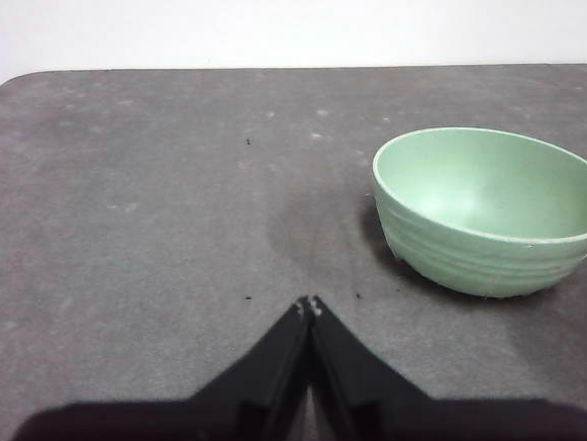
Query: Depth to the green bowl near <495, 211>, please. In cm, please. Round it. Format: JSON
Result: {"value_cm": 35}
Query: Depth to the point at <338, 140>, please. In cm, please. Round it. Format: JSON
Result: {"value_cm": 52}
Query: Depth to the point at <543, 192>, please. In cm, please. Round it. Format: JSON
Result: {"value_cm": 33}
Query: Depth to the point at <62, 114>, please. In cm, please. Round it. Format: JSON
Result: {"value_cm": 57}
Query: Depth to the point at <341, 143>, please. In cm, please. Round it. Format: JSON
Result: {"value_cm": 51}
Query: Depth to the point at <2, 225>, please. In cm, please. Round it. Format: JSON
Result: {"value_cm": 37}
